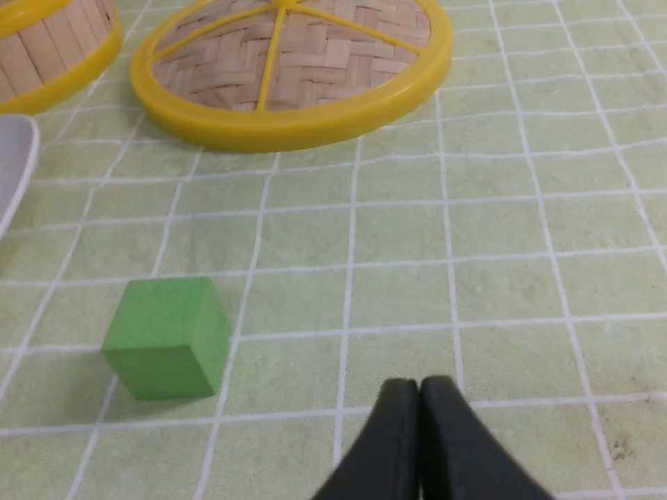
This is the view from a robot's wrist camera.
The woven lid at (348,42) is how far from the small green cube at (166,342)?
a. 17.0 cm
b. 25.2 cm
b
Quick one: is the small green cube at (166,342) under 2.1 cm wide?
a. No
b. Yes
a
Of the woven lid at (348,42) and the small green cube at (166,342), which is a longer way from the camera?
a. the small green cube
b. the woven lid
b
